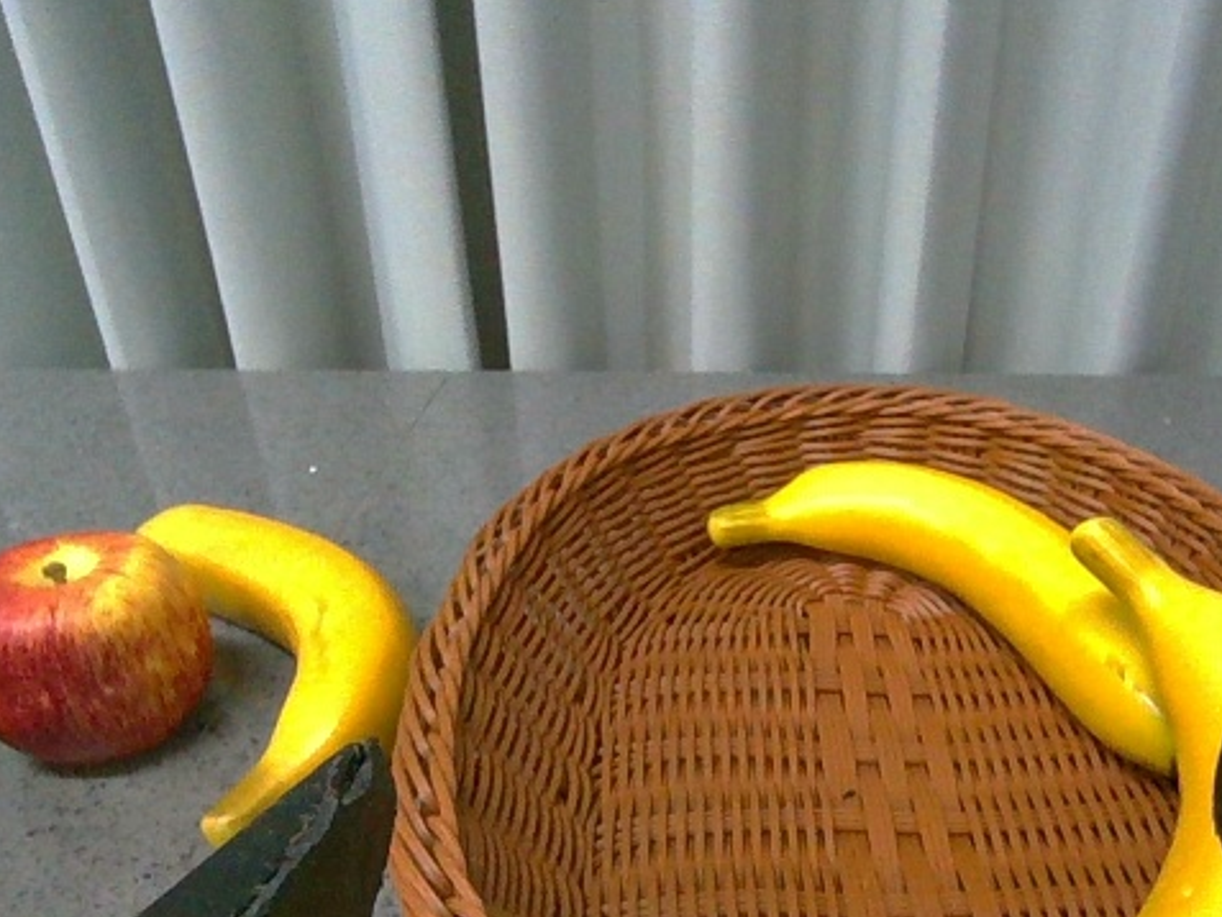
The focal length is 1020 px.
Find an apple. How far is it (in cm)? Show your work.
Position in the image: (78, 633)
Endpoints: (54, 535), (104, 762)
Size in pixels = √((104 - 54)² + (762 - 535)²) = 232 px
Real size ≈ 7.4 cm
Depth = focal length · real size / size in pixels = 1020 · 7.4 / 232 = 32.5 cm
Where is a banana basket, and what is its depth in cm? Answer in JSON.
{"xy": [759, 846], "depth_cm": 28.2}
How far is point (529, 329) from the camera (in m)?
0.626
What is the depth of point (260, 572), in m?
0.358
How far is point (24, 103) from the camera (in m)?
0.588
